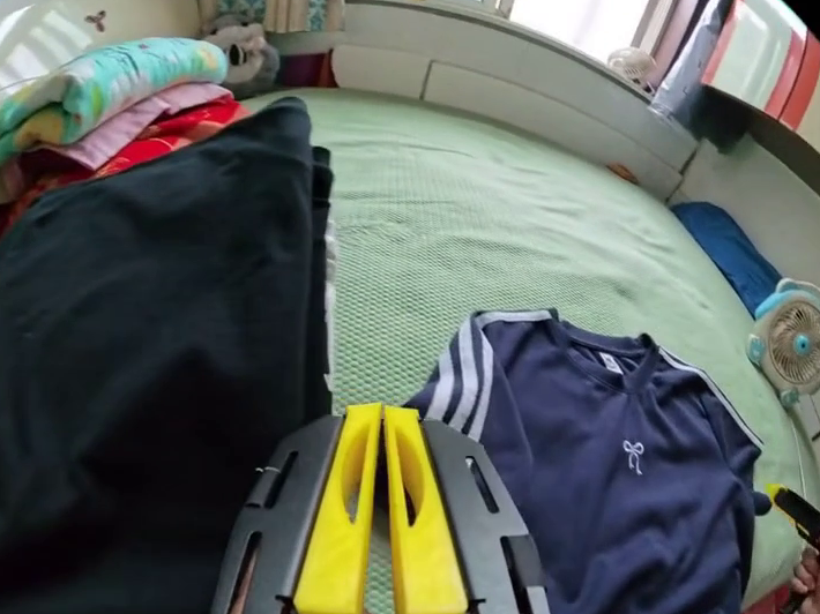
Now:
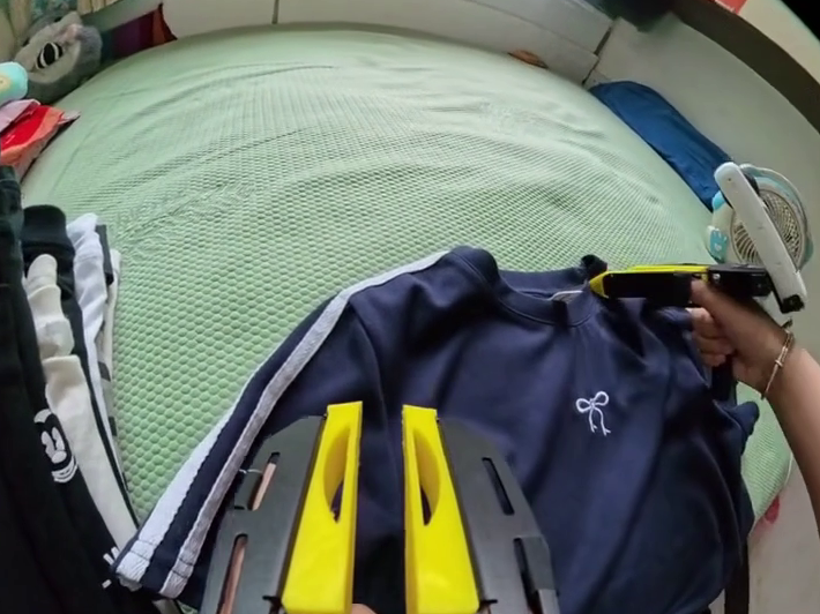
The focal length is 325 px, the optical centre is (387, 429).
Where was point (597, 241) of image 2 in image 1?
[649, 326]
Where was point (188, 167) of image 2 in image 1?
[372, 201]
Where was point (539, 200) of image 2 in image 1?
[610, 288]
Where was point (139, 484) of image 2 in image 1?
hidden
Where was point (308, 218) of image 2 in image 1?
[457, 262]
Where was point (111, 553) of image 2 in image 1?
[324, 378]
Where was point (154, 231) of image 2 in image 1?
[349, 234]
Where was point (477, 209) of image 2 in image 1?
[565, 285]
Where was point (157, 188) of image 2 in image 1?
[349, 207]
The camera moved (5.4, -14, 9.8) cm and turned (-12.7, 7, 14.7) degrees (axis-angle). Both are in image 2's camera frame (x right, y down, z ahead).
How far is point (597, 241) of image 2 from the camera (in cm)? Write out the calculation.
In image 1: (649, 326)
Lens distortion: too large to triangulate
Estimated depth ≈ 36.3 cm
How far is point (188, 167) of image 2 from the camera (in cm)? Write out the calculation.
In image 1: (372, 201)
Lens distortion: too large to triangulate
Estimated depth ≈ 27.5 cm
